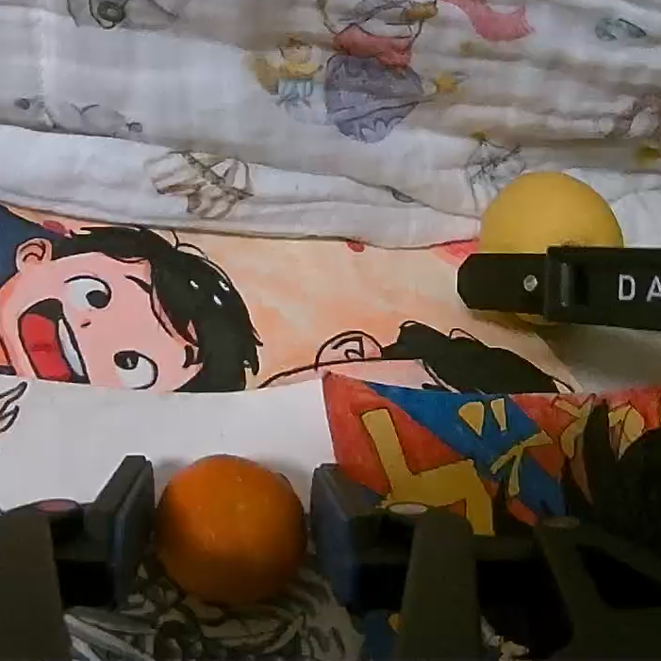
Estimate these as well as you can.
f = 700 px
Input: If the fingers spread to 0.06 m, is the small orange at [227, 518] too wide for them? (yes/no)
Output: No.
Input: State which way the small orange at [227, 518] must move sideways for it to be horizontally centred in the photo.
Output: Right.
